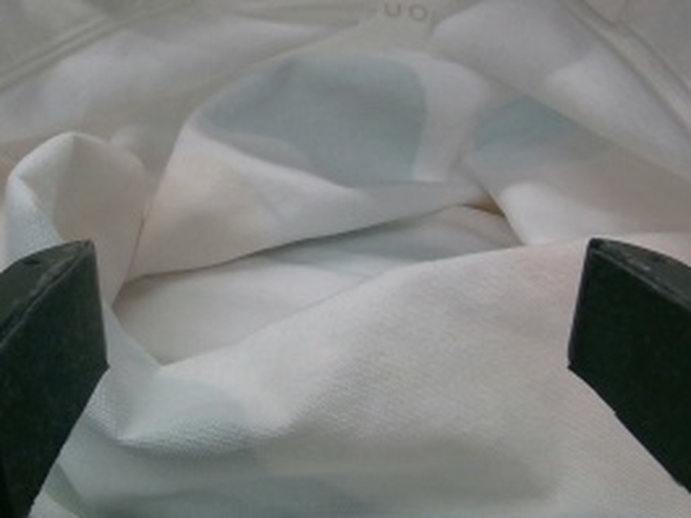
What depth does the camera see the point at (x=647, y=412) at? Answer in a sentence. Seen from the camera, the point at (x=647, y=412) lies at a depth of 87 mm.
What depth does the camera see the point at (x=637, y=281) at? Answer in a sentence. Seen from the camera, the point at (x=637, y=281) lies at a depth of 88 mm.
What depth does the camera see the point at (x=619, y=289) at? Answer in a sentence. Seen from the camera, the point at (x=619, y=289) lies at a depth of 92 mm.
